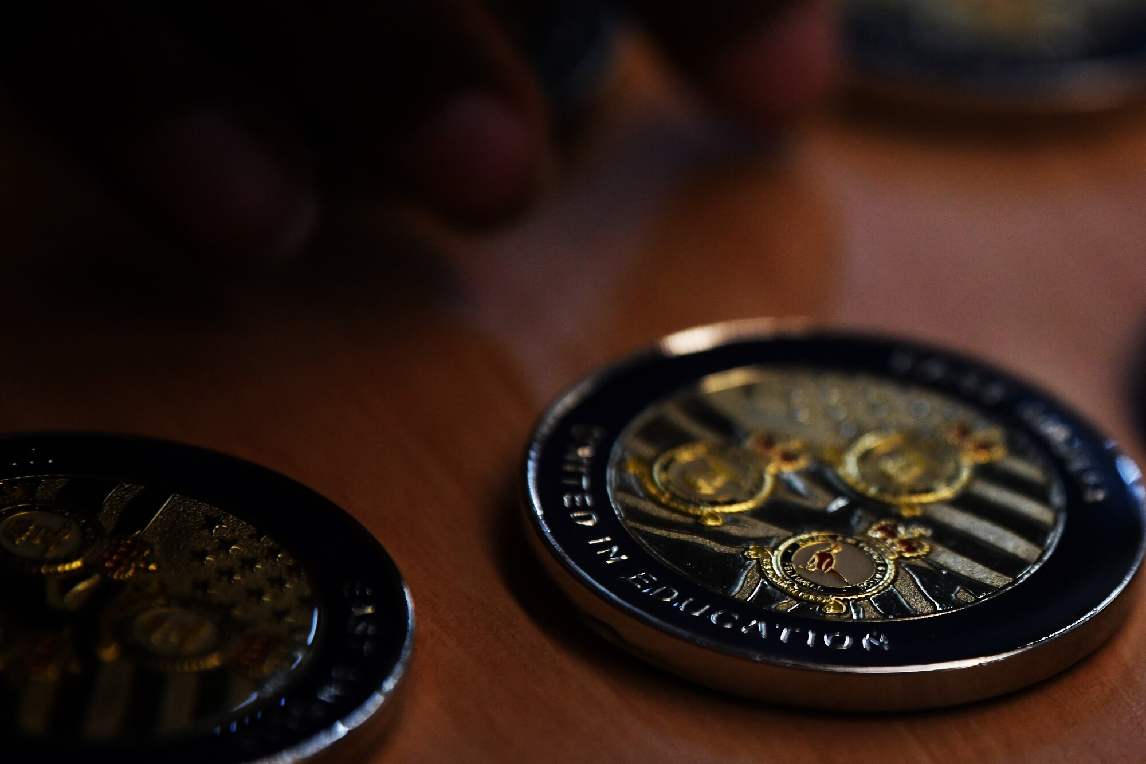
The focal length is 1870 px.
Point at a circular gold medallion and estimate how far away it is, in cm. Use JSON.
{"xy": [826, 568], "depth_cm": 13.0}
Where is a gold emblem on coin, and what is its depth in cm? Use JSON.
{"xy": [718, 475], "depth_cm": 13.9}
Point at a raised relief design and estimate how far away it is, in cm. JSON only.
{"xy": [833, 492], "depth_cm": 13.9}
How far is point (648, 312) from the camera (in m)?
0.17
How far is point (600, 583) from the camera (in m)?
0.13
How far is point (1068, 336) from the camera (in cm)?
16.7
